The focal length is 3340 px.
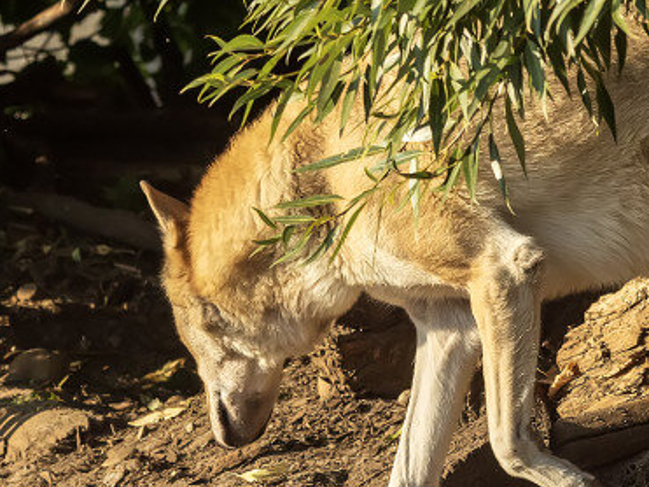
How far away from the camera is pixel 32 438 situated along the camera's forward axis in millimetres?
13753

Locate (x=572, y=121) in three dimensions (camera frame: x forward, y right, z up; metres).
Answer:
(10.92, 0.81, 0.40)

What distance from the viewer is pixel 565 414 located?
41.2ft

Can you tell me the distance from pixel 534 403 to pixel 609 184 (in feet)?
3.29

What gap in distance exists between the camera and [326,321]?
12.3 meters

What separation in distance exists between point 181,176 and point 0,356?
261cm

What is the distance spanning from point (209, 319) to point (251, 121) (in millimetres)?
2269

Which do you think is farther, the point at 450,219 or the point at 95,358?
the point at 95,358

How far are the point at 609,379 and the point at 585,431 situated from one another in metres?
1.55

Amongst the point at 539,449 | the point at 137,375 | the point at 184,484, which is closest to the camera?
the point at 539,449

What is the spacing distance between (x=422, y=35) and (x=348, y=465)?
18.2 feet

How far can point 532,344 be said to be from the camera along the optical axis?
10.6 m

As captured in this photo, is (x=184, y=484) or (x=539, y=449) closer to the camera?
(x=539, y=449)

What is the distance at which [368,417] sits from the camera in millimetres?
13875

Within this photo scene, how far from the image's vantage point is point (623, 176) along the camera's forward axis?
1095 centimetres

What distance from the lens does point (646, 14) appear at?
22.8 ft

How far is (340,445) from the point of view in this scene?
1344cm

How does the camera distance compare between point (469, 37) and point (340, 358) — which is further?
point (340, 358)

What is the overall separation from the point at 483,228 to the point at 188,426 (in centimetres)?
360

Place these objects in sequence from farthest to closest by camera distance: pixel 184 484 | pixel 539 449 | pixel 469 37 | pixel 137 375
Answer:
1. pixel 137 375
2. pixel 184 484
3. pixel 539 449
4. pixel 469 37

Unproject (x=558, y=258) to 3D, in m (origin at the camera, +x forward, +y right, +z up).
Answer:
(11.03, 0.78, -0.05)

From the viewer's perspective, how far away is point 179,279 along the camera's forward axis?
12.6m

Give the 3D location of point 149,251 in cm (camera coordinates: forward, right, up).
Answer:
(1719, -90, -4)
